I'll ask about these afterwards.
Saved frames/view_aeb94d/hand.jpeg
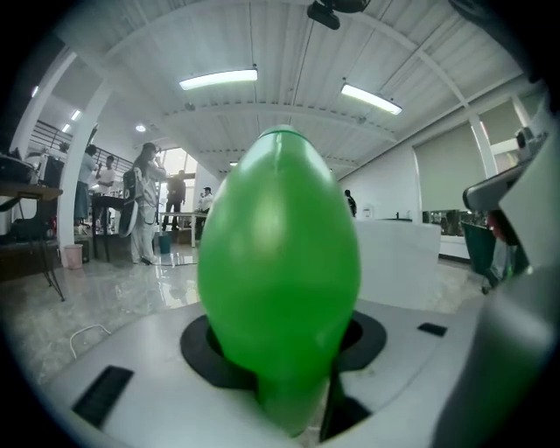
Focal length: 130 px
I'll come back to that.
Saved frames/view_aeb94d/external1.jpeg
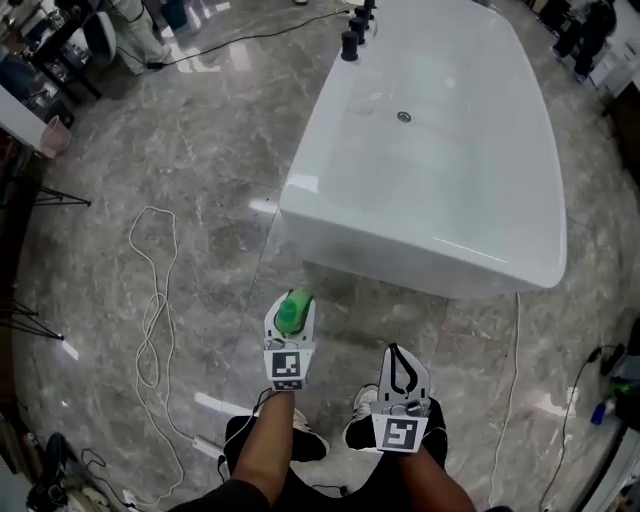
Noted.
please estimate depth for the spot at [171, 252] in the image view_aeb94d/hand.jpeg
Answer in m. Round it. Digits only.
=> 2.1
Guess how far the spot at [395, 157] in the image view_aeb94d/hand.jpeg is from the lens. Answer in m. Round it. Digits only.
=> 2.9
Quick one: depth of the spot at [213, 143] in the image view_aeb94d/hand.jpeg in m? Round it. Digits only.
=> 3.5
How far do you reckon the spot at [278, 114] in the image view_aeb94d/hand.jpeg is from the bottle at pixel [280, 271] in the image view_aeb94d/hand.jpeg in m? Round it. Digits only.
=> 3.2
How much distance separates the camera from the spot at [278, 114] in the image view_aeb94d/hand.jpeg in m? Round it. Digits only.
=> 2.3
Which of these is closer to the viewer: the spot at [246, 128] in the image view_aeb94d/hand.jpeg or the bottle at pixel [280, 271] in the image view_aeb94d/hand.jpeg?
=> bottle at pixel [280, 271] in the image view_aeb94d/hand.jpeg
